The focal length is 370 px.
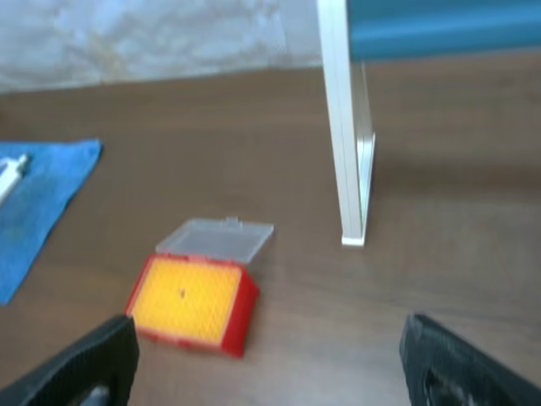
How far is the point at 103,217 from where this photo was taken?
1.878 feet

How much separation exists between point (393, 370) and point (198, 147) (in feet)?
1.40

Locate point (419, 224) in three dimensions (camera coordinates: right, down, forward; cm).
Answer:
(17.0, 2.5, 42.0)

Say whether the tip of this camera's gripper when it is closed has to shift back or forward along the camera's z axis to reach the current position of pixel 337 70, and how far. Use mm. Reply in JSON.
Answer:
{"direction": "forward", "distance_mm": 192}

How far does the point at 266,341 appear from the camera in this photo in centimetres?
39.3

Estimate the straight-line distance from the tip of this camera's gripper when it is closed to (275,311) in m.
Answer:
0.32

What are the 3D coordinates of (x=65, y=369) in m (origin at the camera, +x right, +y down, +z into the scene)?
(-0.039, 0.032, 0.070)

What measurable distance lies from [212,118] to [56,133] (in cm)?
35.8

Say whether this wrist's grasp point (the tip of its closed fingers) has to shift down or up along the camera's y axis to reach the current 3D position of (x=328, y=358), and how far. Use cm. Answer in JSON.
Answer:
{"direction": "down", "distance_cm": 12.3}

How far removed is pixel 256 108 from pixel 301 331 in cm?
37.3

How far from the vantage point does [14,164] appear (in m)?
0.69

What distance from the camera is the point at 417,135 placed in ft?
1.61

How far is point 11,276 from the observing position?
0.55 meters

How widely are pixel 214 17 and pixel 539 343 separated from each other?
618mm

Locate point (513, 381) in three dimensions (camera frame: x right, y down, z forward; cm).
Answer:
(4.4, 3.3, 6.7)

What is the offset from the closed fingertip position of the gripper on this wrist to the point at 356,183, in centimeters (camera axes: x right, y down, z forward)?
(8.4, -5.1, 26.2)

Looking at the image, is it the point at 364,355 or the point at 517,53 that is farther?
the point at 517,53

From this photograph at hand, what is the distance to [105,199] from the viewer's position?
595 mm

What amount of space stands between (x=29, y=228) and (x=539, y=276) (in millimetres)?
700

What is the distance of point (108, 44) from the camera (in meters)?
0.72

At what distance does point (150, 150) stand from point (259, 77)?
0.761ft

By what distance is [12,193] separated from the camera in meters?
0.67

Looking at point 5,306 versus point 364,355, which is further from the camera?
point 5,306

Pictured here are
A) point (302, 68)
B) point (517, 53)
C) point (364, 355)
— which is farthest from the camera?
point (302, 68)

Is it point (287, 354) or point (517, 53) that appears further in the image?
point (517, 53)

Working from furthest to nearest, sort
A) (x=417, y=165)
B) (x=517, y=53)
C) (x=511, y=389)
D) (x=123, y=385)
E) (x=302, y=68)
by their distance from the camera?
1. (x=302, y=68)
2. (x=517, y=53)
3. (x=417, y=165)
4. (x=123, y=385)
5. (x=511, y=389)

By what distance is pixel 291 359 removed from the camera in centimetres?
37.6
